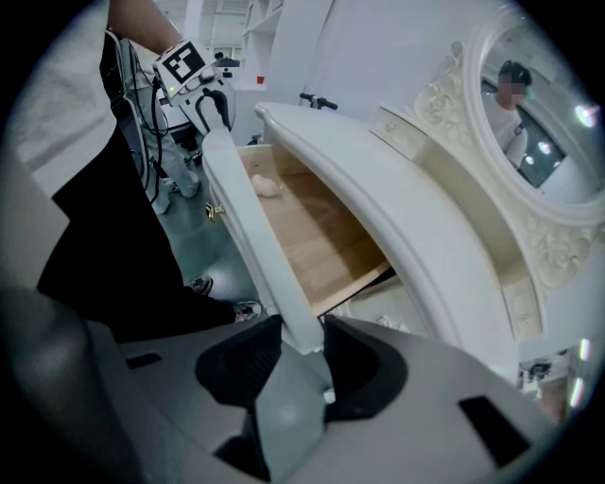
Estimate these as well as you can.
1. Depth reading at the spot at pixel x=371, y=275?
About 15.3 centimeters.
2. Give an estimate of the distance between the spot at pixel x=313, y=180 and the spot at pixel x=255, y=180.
About 15.8 centimeters.
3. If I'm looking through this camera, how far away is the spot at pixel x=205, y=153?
About 14.6 centimeters.
